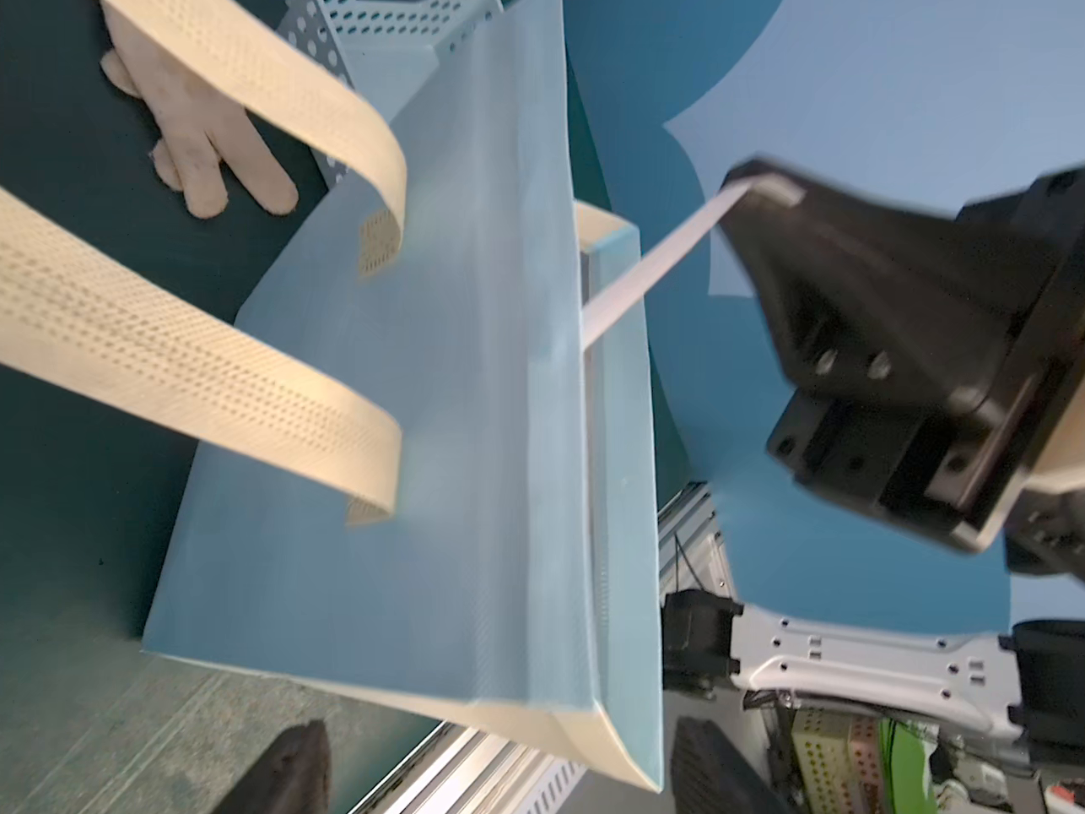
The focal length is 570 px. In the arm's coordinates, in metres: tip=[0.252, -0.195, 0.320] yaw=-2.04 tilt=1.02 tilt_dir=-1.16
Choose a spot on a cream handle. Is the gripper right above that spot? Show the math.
Cream handle: at (102, 316)
Where the gripper would land: (99, 620)
Gap right in the picture ~ -0.057 m
Gap up in the picture ~ 0.069 m
Picture right, in the arm's axes = (cos(yaw), sin(yaw)) = (cos(-2.04), sin(-2.04)) = (-0.452, -0.892)
Picture up, in the arm's axes = (-sin(yaw), cos(yaw)) = (0.892, -0.452)
Move = gap right * picture right + gap up * picture up = -0.057 * (-0.452, -0.892) + 0.069 * (0.892, -0.452) = (0.087, 0.020) m
Target = tip + move = (0.252, -0.195) + (0.087, 0.020) = (0.339, -0.175) m
Distance to move = sqrt(0.087**2 + 0.020**2) = 0.089 m
Lined up (within 0.02 m)? 0.089 >= 0.02, so no
